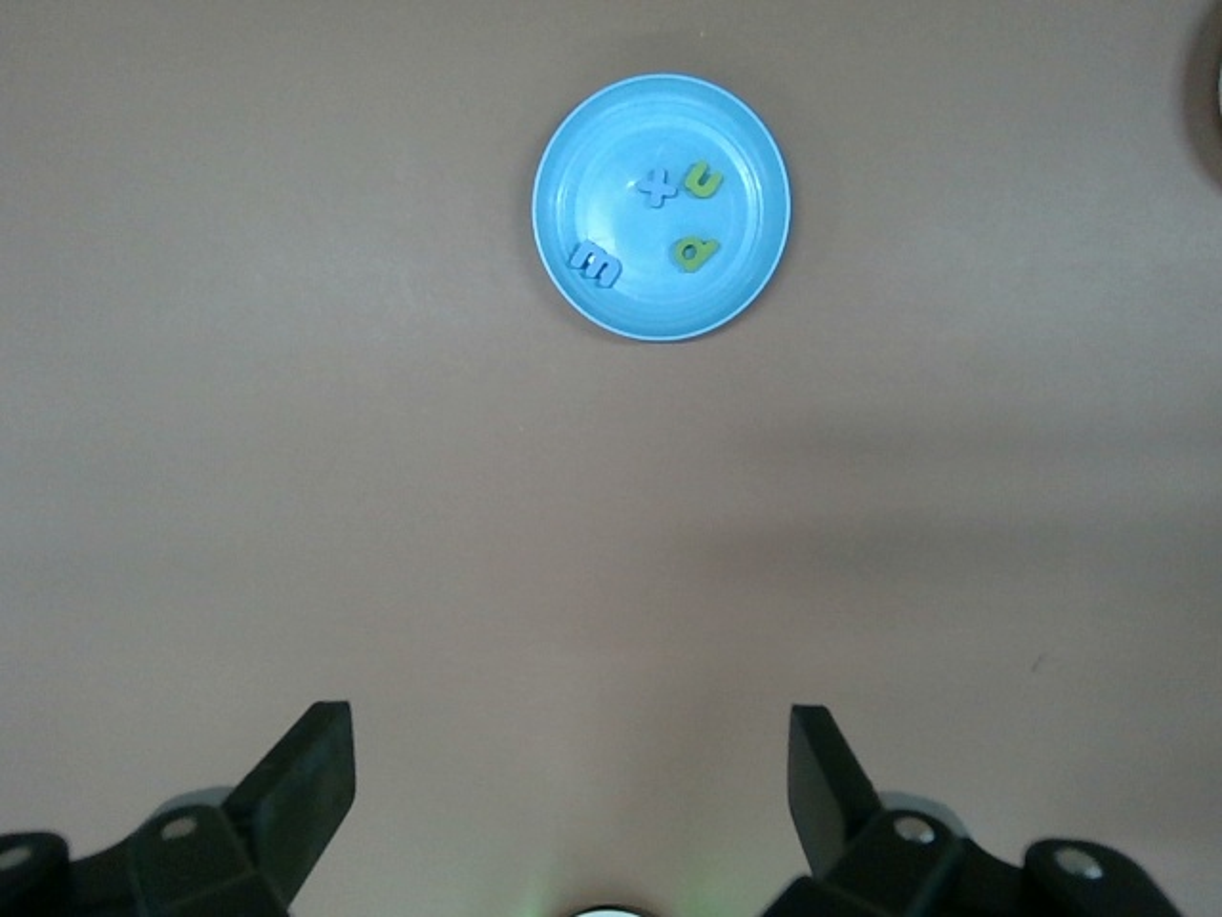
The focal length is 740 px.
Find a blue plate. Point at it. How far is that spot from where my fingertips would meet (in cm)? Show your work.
Where the fingertips would meet: pixel (570, 746), depth ≈ 16.4 cm
Blue plate: pixel (659, 182), depth ≈ 58.6 cm
Ahead = object depth − fingertip depth = 58.6 − 16.4 = 42.2 cm
Right of the fingertips ≈ 4.4 cm
Down from the fingertips ≈ -28.8 cm
Total distance = √(ahead² + right² + down²) = √(42.2² + 4.4² + (-28.8)²) = 51.3 cm
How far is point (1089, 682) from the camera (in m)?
0.652
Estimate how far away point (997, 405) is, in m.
0.614
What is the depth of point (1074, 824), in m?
0.674
